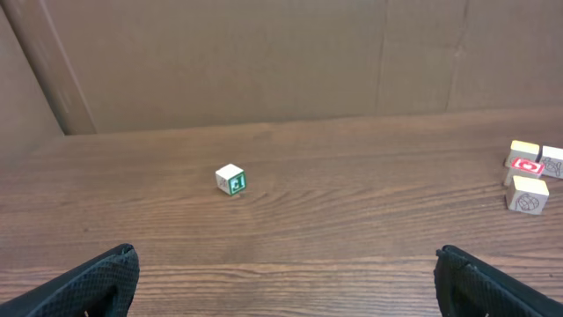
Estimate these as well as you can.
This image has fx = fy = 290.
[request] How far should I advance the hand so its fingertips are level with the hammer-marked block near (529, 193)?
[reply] 19.7 centimetres
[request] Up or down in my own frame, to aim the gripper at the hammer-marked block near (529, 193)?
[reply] down
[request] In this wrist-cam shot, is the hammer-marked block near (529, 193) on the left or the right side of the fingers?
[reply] right
